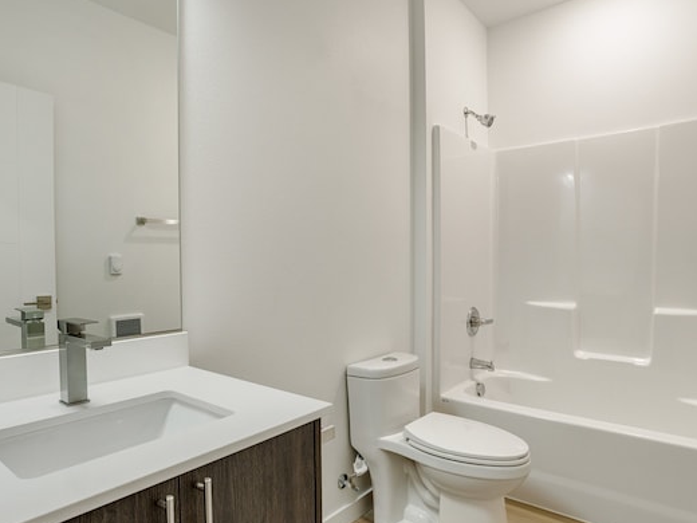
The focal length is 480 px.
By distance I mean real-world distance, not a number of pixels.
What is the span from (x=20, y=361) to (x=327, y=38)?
5.27 feet

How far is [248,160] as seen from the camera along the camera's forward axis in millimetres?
1609

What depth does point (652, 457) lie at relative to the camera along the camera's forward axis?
2.02 m

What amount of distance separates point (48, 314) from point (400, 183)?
5.65 feet

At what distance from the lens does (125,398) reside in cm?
108

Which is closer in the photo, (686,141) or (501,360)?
(686,141)

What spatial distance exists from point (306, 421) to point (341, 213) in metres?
1.16

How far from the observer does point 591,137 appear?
9.38 feet

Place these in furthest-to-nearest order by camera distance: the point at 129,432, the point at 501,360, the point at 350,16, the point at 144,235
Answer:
the point at 501,360, the point at 350,16, the point at 144,235, the point at 129,432

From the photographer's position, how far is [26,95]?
1.10 m

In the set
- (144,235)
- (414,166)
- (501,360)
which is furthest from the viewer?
(501,360)

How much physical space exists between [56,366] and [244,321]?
597mm

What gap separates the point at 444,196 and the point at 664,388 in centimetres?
151

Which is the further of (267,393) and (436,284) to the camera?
(436,284)

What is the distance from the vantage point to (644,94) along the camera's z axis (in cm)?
273

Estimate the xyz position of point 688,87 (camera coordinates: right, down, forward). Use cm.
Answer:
(177, -91, 260)

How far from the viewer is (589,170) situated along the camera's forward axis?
112 inches

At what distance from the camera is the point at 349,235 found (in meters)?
2.08

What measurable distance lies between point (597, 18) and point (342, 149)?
1.92m

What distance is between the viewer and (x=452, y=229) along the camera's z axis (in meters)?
2.67

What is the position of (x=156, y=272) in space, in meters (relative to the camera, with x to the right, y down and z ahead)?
(-0.56, 0.03, 1.35)

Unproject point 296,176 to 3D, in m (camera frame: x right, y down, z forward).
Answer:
(-0.20, -0.33, 1.81)
